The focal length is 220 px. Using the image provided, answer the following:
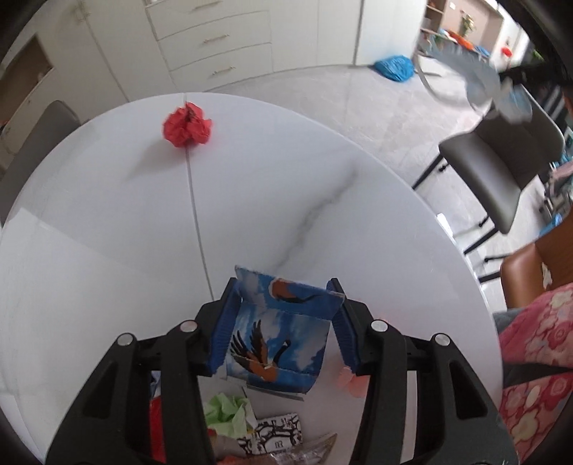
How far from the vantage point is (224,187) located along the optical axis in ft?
0.658

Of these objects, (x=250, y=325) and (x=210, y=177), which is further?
(x=210, y=177)

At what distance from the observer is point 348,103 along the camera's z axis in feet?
4.381

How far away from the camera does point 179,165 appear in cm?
21.6

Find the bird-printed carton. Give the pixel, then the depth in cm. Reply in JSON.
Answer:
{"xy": [278, 336], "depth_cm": 10.7}

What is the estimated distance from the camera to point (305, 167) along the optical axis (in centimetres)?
20.5

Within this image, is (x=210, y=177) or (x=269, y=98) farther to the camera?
(x=269, y=98)

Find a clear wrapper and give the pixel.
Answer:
[308, 450]

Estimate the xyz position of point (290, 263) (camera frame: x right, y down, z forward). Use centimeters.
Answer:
(0.6, 2.4, 17.1)

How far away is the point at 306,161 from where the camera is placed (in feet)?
0.682

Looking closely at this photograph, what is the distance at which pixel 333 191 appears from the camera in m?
0.194

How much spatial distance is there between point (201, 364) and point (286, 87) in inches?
70.38

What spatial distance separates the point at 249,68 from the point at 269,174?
5.681 ft

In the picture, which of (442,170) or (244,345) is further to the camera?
(442,170)

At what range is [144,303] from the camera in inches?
6.36

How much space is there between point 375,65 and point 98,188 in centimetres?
235.8

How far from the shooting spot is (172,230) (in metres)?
0.187

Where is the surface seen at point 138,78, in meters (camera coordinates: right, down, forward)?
(-1.049, -1.127, 1.046)

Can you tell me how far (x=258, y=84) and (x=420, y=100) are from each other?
1418mm
